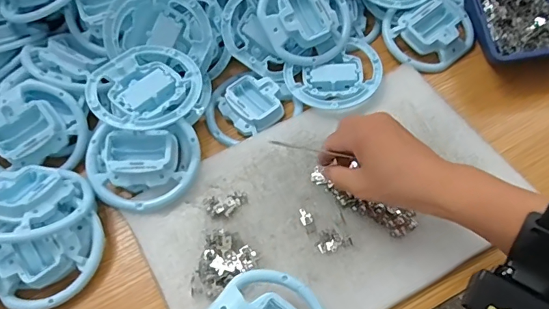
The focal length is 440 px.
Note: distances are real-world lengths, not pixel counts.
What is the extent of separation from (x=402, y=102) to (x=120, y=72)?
0.289 metres

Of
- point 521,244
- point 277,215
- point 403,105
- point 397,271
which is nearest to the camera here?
point 521,244

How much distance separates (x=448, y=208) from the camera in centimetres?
30.5

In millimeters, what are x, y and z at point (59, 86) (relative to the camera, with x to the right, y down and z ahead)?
(-217, -69, 465)

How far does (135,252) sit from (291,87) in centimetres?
22.7

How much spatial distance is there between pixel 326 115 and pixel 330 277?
171 millimetres

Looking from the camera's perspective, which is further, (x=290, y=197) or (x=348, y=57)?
(x=348, y=57)

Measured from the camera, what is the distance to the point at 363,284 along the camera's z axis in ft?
1.188

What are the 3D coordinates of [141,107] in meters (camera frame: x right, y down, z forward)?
(-0.126, -0.044, 0.429)

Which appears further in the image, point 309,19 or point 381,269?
point 309,19

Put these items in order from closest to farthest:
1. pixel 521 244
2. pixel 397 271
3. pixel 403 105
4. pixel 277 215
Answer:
1. pixel 521 244
2. pixel 397 271
3. pixel 277 215
4. pixel 403 105

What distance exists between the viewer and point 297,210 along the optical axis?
1.333ft

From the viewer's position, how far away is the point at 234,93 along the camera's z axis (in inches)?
18.92

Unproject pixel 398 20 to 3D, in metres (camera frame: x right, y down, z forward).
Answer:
(0.143, -0.153, 0.495)

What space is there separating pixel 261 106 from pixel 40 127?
220 mm

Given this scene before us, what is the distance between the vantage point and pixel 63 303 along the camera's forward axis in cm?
39.1

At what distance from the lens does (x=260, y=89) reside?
475 millimetres

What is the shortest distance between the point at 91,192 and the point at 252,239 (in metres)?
0.159

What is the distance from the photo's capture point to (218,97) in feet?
1.596

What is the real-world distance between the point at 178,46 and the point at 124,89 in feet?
0.239

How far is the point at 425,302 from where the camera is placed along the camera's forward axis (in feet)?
1.155

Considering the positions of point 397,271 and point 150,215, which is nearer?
point 397,271

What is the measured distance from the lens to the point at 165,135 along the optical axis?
16.55 inches
